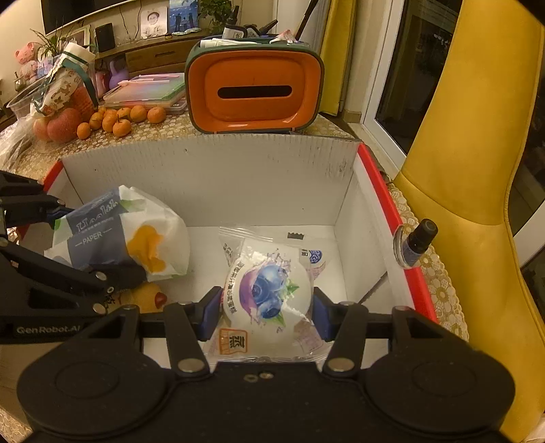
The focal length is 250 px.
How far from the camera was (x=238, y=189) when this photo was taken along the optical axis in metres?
0.225

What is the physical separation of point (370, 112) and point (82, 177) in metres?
1.473

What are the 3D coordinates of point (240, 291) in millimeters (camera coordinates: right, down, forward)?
(-14, 29, 125)

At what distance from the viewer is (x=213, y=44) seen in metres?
0.266

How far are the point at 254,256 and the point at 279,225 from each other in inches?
5.25

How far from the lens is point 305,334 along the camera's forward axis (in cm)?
11.7

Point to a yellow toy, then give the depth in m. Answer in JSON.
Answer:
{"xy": [146, 295], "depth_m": 0.173}

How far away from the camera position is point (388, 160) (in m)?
1.174

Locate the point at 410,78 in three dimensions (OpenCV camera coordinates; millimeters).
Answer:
(852, -921, 1130)

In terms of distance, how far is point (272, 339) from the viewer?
116 mm

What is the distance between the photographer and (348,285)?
0.217 meters

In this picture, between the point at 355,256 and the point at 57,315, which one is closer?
the point at 57,315

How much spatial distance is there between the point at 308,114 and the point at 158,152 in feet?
0.795

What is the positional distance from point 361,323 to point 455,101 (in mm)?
324

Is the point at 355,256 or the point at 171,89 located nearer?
the point at 355,256

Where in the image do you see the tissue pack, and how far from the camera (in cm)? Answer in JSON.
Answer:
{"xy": [123, 235], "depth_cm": 13.6}

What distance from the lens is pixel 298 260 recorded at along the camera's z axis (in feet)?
0.439

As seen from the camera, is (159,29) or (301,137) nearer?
(301,137)

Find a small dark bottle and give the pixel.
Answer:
(417, 242)

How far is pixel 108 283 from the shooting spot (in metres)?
0.124

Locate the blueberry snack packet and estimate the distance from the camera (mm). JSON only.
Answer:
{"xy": [269, 292], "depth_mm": 123}
